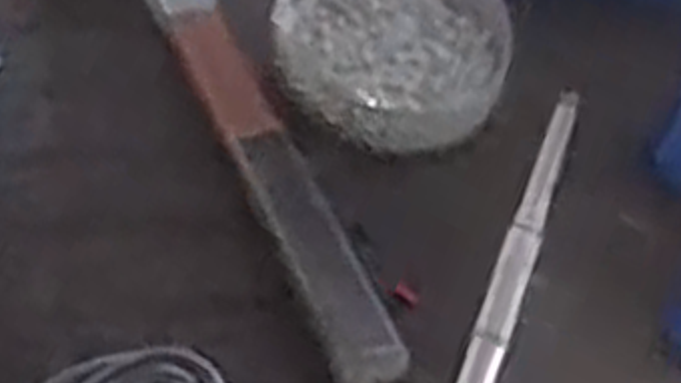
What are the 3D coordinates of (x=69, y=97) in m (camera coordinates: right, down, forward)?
(-0.138, -0.048, 0.809)

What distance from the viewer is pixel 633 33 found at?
0.945m

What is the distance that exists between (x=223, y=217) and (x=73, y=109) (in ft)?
0.323

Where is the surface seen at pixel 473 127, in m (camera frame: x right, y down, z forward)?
(0.067, -0.033, 0.817)

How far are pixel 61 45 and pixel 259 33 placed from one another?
0.350 feet

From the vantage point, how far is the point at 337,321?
0.717 metres

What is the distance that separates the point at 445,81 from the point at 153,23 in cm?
15.8

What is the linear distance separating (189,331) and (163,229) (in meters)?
0.057

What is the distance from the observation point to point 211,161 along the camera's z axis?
31.23 inches

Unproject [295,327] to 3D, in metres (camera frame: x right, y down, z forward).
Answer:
(-0.021, 0.063, 0.744)

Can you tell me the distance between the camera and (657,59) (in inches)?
37.20

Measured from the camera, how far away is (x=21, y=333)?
2.382 feet

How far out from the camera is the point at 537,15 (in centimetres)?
94.9

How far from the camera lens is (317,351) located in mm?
735

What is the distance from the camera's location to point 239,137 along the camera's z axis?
0.794 m

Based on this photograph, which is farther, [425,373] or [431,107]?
[431,107]

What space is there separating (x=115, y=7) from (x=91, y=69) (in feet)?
0.136

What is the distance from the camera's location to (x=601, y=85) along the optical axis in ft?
3.177

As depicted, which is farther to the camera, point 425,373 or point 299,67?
point 299,67
